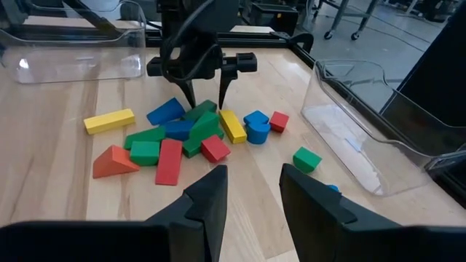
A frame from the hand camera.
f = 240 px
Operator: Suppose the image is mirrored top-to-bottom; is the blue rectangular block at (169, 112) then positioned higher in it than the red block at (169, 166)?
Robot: no
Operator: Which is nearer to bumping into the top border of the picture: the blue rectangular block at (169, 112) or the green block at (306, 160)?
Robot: the blue rectangular block
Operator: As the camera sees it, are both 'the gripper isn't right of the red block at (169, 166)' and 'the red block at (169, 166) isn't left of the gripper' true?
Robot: no
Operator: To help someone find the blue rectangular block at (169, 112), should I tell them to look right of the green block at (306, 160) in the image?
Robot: no
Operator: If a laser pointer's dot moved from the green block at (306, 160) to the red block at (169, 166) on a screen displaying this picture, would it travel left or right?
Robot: left
